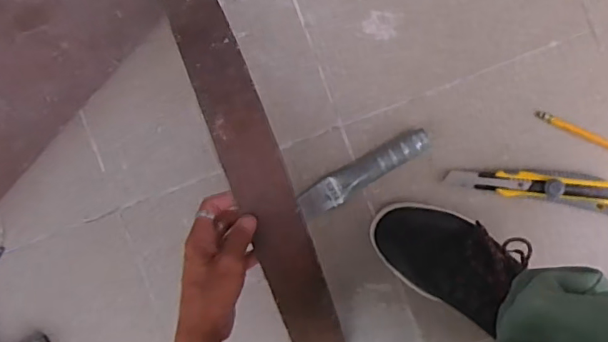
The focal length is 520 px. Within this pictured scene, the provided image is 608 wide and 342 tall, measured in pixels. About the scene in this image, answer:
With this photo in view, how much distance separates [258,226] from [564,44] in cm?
40.0

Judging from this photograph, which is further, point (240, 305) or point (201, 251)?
point (240, 305)

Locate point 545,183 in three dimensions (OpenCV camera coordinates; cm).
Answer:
(27.1, 1.5, 57.7)

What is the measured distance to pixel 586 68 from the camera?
58.3 centimetres

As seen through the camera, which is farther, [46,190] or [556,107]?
[46,190]

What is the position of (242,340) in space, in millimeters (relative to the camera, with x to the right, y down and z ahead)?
(-76, 211, 635)

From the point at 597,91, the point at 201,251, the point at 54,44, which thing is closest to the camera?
the point at 201,251

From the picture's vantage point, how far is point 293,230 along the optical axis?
52.7 centimetres

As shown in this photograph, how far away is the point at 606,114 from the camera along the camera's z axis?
58.1 cm

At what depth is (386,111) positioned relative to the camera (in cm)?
61.5

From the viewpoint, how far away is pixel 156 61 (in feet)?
2.121

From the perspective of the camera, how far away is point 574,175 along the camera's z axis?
0.584 m

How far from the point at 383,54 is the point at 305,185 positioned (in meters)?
0.182

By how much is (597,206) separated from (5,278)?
73.7 centimetres

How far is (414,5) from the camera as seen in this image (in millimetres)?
607

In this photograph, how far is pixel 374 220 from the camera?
1.997 ft

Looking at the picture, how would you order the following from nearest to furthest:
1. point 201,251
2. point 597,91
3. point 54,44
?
point 201,251 → point 597,91 → point 54,44

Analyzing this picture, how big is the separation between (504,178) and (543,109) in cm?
9.1

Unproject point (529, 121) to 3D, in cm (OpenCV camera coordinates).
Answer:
(26.0, -5.7, 59.5)

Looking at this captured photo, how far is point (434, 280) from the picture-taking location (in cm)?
56.2

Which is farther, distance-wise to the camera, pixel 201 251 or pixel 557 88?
pixel 557 88

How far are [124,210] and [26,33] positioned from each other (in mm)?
259

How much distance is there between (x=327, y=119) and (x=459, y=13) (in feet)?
0.638
